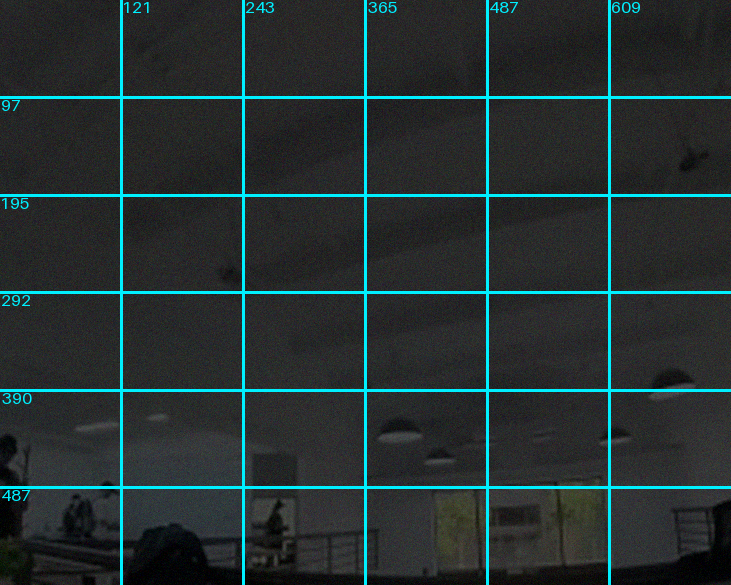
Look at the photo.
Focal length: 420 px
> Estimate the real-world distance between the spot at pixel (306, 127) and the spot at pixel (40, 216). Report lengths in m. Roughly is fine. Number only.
2.0
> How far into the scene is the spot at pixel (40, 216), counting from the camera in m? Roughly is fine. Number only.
2.6
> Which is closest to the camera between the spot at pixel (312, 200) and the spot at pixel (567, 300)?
spot at pixel (312, 200)
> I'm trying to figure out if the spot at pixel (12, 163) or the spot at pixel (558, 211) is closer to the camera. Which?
spot at pixel (12, 163)
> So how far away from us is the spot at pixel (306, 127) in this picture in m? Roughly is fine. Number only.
2.8
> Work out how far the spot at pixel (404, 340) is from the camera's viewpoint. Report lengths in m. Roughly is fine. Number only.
5.0
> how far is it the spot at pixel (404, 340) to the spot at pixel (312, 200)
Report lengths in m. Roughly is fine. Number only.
2.3
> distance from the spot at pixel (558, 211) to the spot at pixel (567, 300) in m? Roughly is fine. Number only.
1.2
